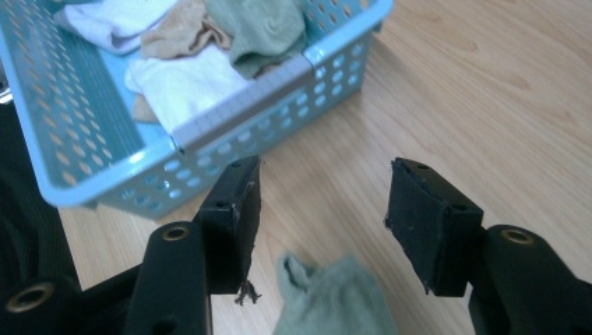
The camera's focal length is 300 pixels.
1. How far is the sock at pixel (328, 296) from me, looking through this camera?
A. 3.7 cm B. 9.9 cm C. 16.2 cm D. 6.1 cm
C. 16.2 cm
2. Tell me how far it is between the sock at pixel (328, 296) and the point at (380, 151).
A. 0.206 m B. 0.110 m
B. 0.110 m
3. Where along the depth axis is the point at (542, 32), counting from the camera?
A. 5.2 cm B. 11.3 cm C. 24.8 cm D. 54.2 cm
C. 24.8 cm
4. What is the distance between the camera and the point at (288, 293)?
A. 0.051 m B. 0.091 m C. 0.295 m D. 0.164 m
D. 0.164 m
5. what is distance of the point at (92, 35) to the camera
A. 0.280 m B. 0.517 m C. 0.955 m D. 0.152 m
A. 0.280 m
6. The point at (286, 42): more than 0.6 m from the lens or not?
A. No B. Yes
A. No
